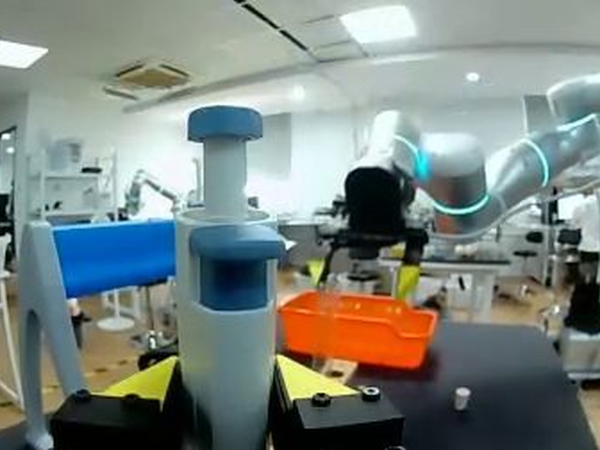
Input: How much depth separates the spot at (388, 31) from the spot at (11, 186) (m)?
Output: 1.01 meters
Input: Is the camera more than 2 meters away from the spot at (438, 50)? Reply YES or NO.
Output: YES
Input: What distance is the spot at (86, 315) from the camera at (m)?
Output: 3.05 meters
Input: From the camera, how far is the spot at (47, 395) (m)?
Output: 1.58 meters
Input: Which one is deeper in the image, the spot at (391, 68) or the spot at (95, 106)?
Output: The spot at (95, 106)
Input: How far does the spot at (11, 186) sit from the spot at (388, 31) (m)?
Output: 5.10 meters
